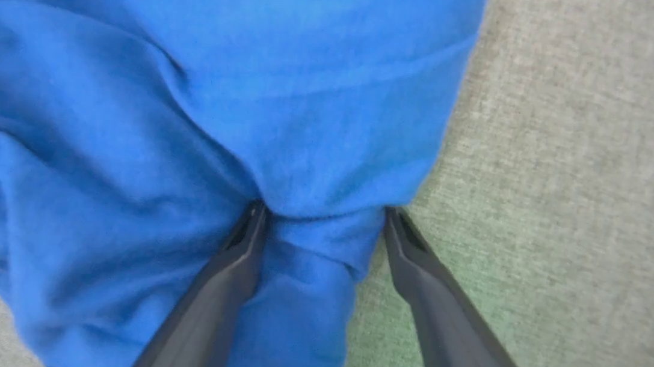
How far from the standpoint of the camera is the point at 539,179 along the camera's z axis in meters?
0.10

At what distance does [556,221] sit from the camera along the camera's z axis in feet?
0.32

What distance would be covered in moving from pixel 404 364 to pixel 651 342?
8.4 cm

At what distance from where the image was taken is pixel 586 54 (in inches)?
3.77

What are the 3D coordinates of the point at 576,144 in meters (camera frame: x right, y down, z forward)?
(0.082, -0.013, 0.095)

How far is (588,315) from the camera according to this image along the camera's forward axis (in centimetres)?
9.7

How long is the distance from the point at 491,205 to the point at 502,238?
0.037ft

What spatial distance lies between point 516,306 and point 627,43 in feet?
0.32

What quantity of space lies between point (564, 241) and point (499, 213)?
2.3cm

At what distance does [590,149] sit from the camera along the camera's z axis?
0.312ft

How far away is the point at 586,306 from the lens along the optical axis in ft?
0.32

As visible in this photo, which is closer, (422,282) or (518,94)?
(422,282)

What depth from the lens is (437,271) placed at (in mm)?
74

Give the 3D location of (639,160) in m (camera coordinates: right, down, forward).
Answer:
(0.103, -0.008, 0.095)

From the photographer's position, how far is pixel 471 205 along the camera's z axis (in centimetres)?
9.7

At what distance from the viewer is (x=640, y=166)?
0.10 m

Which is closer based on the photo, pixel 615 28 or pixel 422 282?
pixel 422 282

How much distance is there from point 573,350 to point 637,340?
0.074 feet

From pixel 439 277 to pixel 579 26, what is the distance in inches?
3.90

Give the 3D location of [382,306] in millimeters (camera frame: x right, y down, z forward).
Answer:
(19, 41, 101)

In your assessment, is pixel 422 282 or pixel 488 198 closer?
pixel 422 282
